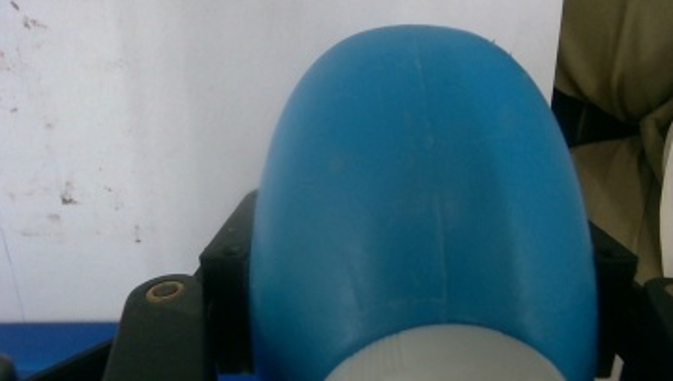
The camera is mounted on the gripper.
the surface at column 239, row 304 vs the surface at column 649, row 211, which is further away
the surface at column 649, row 211
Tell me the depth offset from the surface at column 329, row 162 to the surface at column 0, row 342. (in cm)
16.9 centimetres
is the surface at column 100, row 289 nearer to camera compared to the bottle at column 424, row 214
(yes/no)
no
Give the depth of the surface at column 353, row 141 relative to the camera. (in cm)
7.1 centimetres
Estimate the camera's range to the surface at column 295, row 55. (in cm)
20.2 centimetres
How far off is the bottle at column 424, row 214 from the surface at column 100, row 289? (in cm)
23.9 centimetres
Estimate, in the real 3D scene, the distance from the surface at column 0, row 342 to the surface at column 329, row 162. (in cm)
26.9 centimetres
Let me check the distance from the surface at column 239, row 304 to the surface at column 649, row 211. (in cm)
34.3 centimetres
